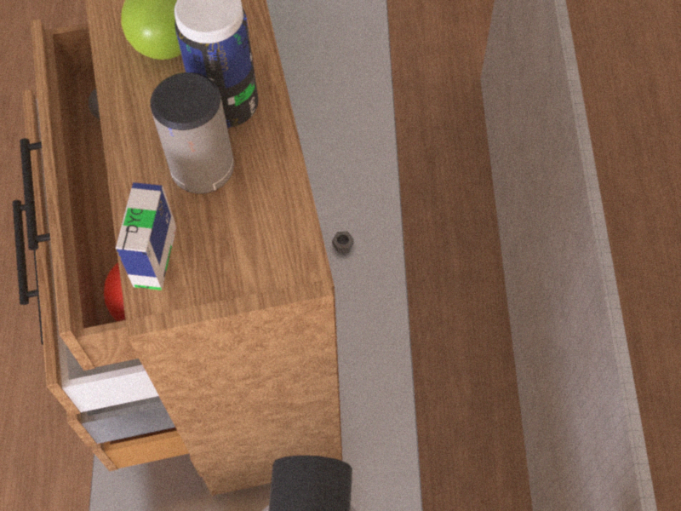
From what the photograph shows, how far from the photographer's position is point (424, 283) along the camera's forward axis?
2365 millimetres

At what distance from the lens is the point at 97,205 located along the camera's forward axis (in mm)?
1142

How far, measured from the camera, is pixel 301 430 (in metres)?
1.304

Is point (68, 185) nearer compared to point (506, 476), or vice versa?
point (68, 185)

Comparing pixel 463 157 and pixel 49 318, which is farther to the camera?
pixel 463 157

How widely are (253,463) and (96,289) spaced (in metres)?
0.419

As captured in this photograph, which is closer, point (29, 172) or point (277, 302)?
point (277, 302)

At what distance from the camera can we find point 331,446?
1.398 m

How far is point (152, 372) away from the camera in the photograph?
3.368 feet

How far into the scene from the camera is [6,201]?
2.488m

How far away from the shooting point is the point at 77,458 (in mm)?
2178

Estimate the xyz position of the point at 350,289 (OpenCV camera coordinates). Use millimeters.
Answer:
(16, 58, 1643)

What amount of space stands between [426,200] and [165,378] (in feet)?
4.932

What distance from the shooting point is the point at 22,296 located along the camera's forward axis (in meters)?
1.163

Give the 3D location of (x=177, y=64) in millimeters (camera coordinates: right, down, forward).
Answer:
(-180, -212, 1088)

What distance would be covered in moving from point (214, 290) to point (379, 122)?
905 millimetres

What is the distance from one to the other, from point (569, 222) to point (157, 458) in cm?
79.9

